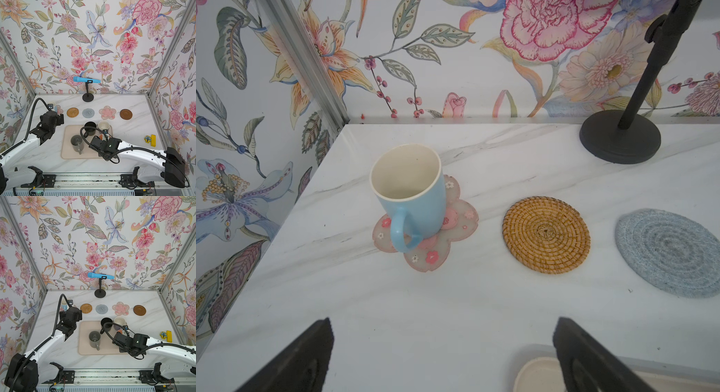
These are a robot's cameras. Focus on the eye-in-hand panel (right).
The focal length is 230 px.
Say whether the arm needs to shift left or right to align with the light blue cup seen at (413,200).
left
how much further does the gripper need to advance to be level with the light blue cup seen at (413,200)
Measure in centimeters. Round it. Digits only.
15
